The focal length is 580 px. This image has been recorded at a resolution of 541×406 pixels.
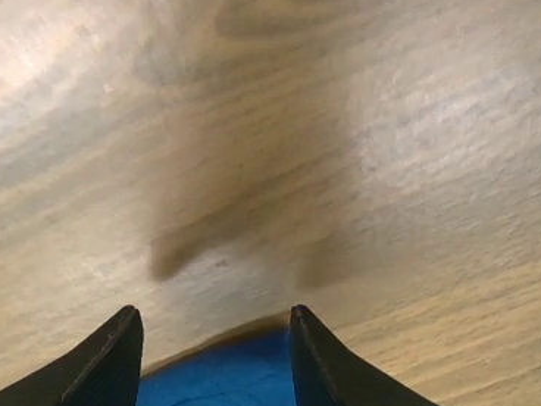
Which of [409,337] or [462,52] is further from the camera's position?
[409,337]

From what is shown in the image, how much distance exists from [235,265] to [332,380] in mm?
66

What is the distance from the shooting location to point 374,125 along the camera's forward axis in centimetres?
13.9

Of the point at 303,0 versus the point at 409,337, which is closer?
the point at 303,0

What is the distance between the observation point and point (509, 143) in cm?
14.1

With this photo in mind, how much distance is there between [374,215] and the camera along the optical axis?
149mm

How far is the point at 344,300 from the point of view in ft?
0.53

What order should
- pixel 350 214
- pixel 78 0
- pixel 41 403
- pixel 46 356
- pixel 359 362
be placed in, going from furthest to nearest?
1. pixel 46 356
2. pixel 350 214
3. pixel 78 0
4. pixel 359 362
5. pixel 41 403

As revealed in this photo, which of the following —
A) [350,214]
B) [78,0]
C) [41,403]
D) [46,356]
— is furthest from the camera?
[46,356]

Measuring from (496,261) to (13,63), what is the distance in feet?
0.43

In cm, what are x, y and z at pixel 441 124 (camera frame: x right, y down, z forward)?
(4.0, -1.8, 13.9)

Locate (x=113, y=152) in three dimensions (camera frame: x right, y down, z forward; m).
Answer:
(-0.039, -0.013, 0.143)

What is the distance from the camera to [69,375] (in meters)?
0.10

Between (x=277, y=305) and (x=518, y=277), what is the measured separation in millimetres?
65

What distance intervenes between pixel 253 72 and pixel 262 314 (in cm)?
6.7

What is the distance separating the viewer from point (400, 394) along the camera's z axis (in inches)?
3.51

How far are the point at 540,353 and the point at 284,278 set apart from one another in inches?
3.06

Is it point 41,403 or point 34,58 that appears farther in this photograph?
point 34,58

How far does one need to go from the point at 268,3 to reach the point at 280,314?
8.2 centimetres

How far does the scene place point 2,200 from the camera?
5.86 inches

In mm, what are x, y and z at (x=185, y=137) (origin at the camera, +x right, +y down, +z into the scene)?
(-21, -16, 141)

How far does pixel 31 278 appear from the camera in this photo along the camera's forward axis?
159 millimetres

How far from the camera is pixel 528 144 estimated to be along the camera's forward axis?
141 millimetres
